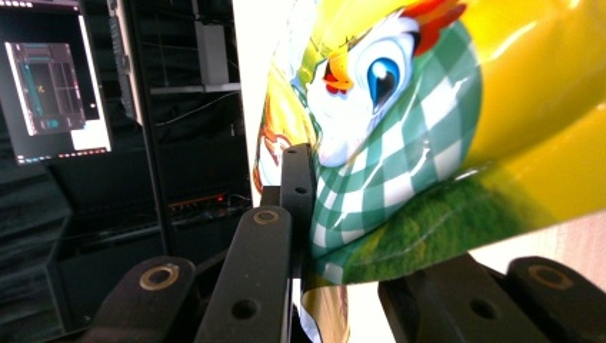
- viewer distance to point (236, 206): 188 cm
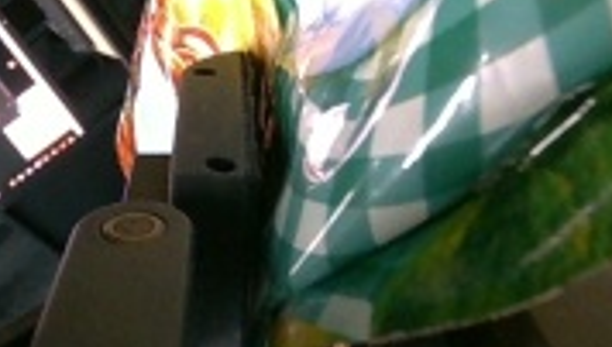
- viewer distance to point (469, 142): 7 cm
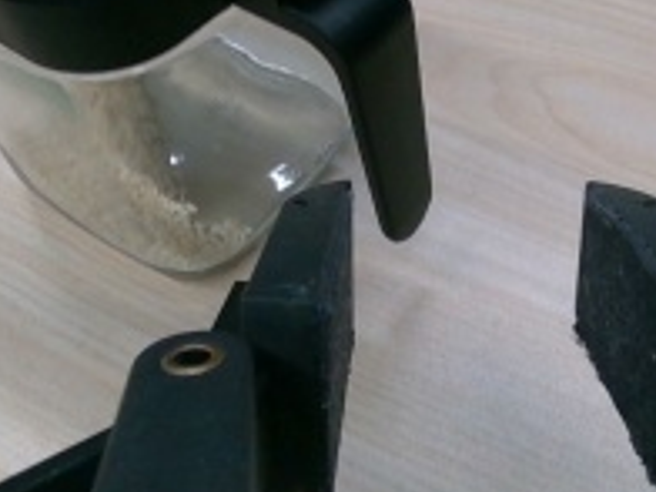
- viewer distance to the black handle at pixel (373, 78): 12 cm
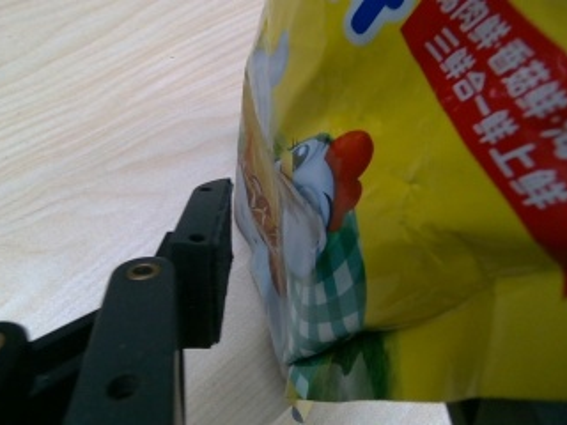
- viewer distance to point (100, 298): 14 cm
